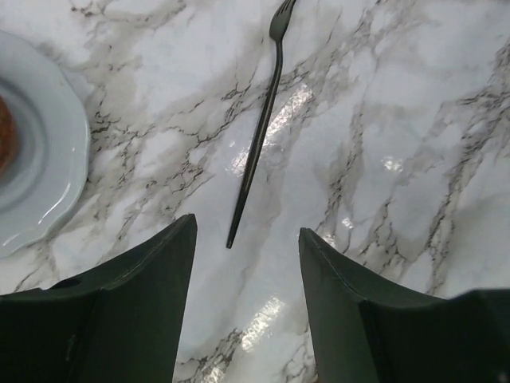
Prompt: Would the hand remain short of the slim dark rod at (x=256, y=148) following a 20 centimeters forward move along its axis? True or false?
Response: False

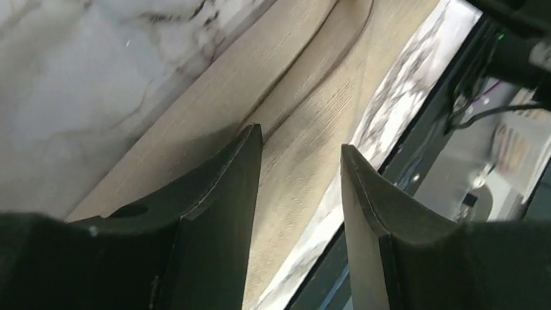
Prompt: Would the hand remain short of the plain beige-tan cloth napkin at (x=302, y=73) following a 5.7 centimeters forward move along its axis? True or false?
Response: False

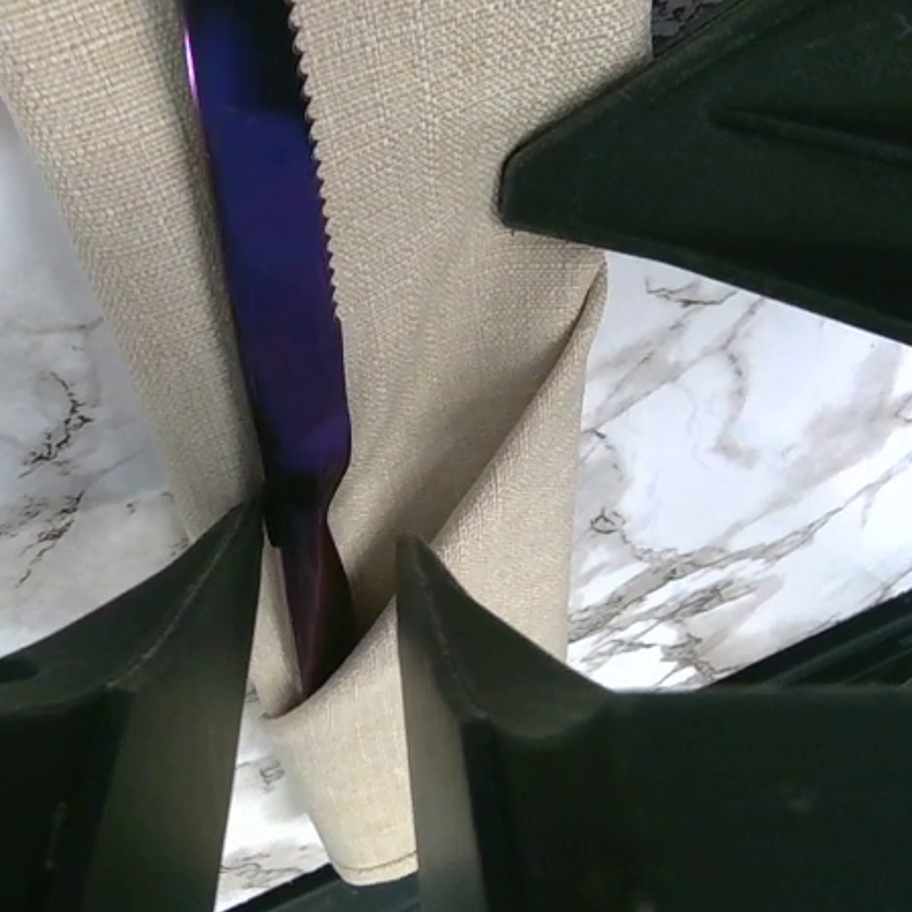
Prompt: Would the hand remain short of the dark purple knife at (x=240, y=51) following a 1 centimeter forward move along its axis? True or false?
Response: True

